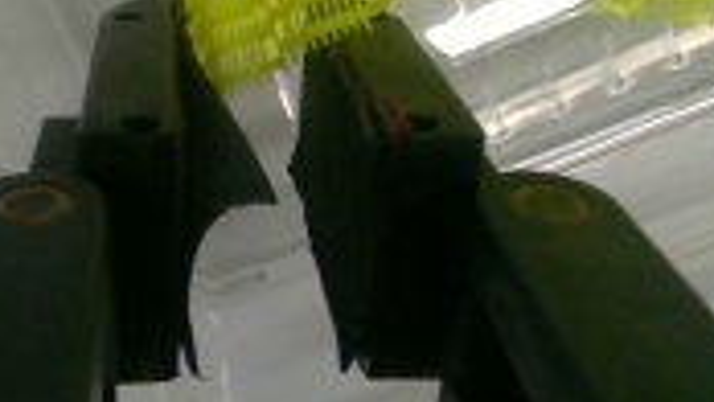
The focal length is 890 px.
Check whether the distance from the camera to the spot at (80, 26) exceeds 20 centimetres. No.
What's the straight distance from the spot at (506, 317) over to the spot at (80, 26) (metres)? About 0.086 metres.
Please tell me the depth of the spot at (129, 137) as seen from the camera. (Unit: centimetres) About 7.7 centimetres.
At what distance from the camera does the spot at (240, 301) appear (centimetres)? Depth: 16.0 centimetres.
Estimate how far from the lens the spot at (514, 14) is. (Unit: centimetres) The depth is 15.0 centimetres.
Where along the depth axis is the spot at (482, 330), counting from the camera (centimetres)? 8.4 centimetres or so.
